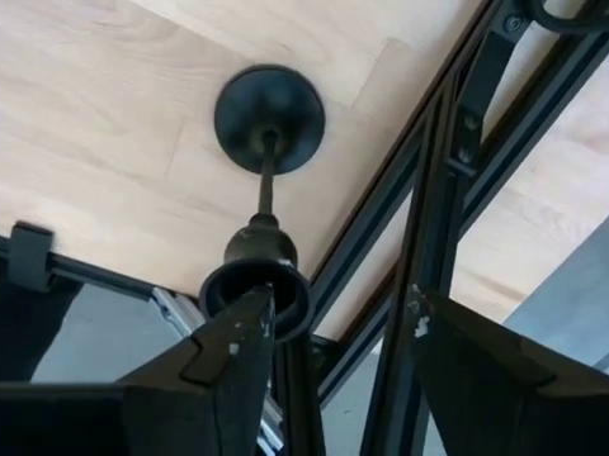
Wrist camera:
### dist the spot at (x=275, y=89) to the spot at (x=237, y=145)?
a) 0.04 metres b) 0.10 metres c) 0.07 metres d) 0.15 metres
a) 0.04 metres

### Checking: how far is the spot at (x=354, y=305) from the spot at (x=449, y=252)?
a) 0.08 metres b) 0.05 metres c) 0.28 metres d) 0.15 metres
d) 0.15 metres

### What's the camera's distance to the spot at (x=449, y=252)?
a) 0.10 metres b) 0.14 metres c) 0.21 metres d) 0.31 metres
c) 0.21 metres

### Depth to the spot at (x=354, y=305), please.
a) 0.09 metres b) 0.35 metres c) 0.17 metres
b) 0.35 metres

